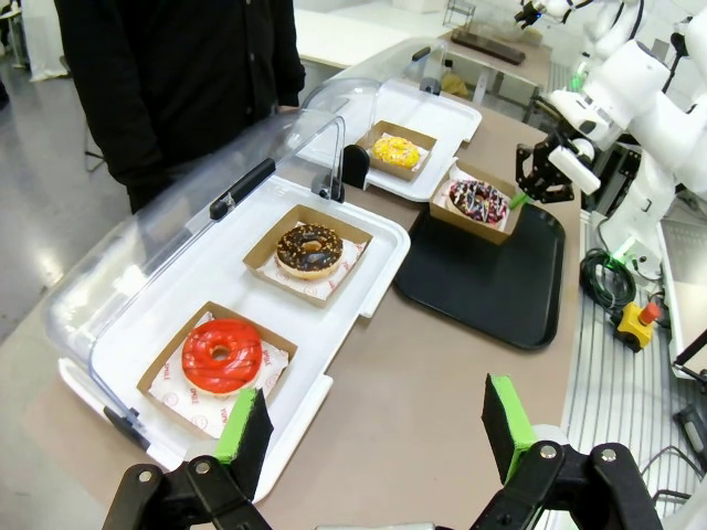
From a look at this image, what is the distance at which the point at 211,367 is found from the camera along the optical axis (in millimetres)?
402

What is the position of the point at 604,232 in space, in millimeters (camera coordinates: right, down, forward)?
(557, -122, 793)

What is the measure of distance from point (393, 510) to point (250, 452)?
322 mm

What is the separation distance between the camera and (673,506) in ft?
1.418

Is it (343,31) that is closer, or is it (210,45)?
(210,45)

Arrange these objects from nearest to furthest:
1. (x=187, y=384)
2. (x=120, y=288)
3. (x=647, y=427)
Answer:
(x=120, y=288) → (x=187, y=384) → (x=647, y=427)

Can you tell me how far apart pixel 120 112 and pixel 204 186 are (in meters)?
0.228

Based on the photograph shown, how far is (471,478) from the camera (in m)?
0.396

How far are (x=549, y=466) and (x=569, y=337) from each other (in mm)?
529

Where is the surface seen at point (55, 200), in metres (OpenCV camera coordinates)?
(-1.549, -0.433, 1.572)

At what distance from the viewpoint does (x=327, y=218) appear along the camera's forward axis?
0.583 metres

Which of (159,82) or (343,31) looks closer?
(159,82)

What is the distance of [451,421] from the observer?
43.9 centimetres

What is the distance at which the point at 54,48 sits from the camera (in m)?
2.286

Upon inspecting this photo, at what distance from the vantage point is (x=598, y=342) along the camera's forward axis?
63.1 centimetres

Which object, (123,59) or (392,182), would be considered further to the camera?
(392,182)

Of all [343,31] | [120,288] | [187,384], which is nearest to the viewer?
[120,288]

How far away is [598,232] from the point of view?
2.642 ft

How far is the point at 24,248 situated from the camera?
136.3 cm

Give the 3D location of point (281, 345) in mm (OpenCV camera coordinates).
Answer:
(-92, 68, 448)

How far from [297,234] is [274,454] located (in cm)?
30.3

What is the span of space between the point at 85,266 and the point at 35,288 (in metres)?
1.430

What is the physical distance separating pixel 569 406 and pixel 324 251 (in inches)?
17.28
